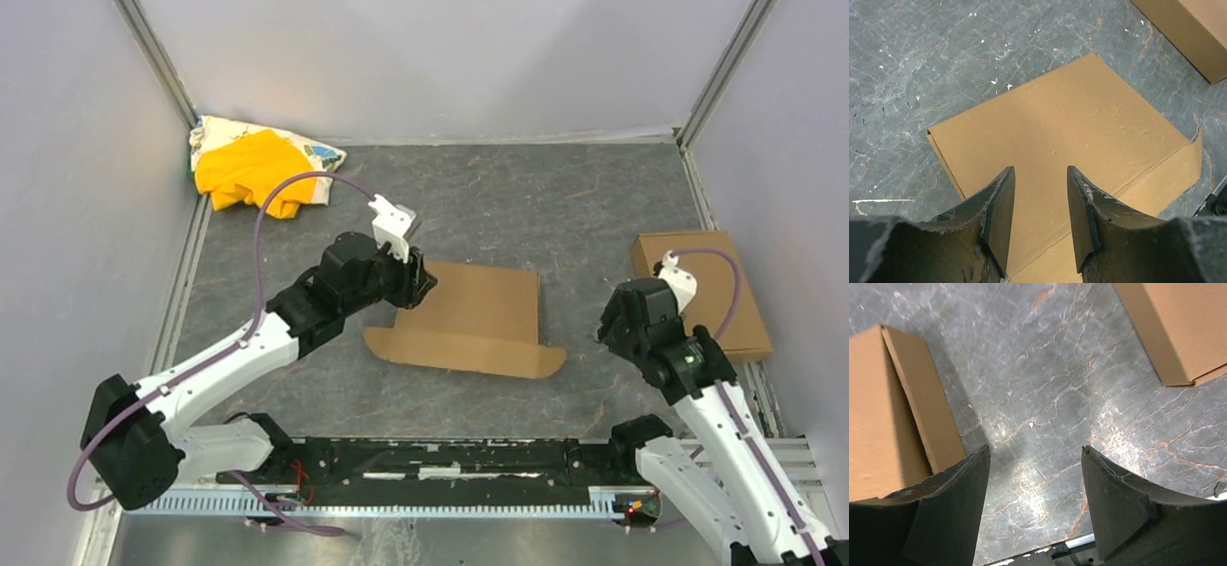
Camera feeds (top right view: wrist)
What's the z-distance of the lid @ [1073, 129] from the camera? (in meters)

About 0.289 meters.

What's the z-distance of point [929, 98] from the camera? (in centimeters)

About 33.0 centimeters.

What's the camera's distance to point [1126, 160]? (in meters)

About 0.274 meters.

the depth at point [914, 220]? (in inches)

About 11.3 inches.

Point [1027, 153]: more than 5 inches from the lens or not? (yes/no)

Yes.

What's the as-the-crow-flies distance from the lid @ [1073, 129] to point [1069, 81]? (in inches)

About 2.8 inches.

